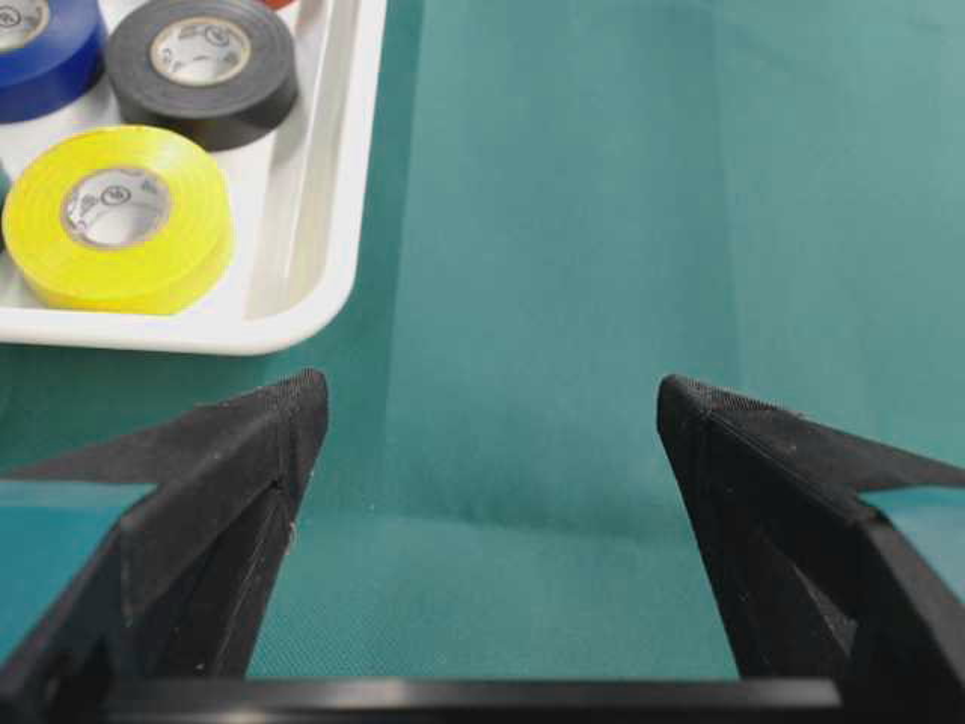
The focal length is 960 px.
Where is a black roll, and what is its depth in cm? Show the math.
Location: (169, 52)
Edge pixels: (109, 75), (294, 75)
Size in the image = 294 - 109 = 185 px
Real size ~ 6.9 cm
Depth = focal length * real size / size in the image = 960 * 6.9 / 185 = 35.8 cm
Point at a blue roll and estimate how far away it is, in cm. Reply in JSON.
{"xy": [52, 38], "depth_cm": 36.5}
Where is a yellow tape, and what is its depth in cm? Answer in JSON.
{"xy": [118, 217], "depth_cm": 35.2}
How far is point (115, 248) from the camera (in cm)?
32.1
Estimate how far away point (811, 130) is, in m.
0.400
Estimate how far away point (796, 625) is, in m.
0.124
